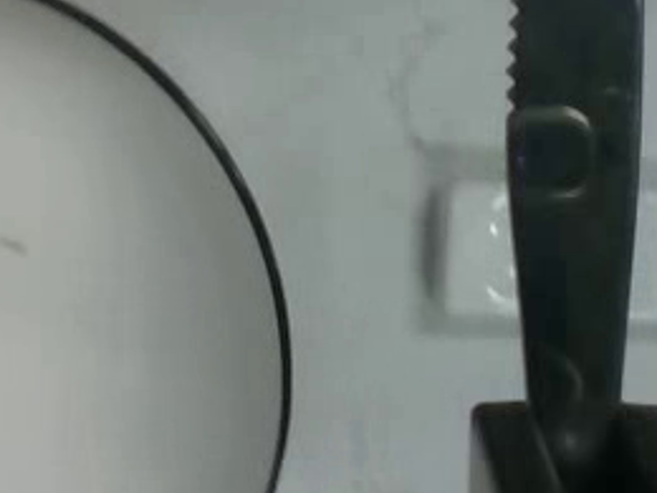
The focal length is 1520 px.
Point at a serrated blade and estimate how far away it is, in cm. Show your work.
Pixel: (579, 1)
Opposite edges: (515, 12), (639, 16)
Apparent size = √((639 - 515)² + (16 - 12)²) = 124 px
Actual size ≈ 1.4 cm
Distance = focal length × actual size / apparent size = 1520 × 1.4 / 124 = 17.2 cm
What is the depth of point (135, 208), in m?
0.349
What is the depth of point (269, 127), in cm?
35.3
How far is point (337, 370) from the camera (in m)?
0.354
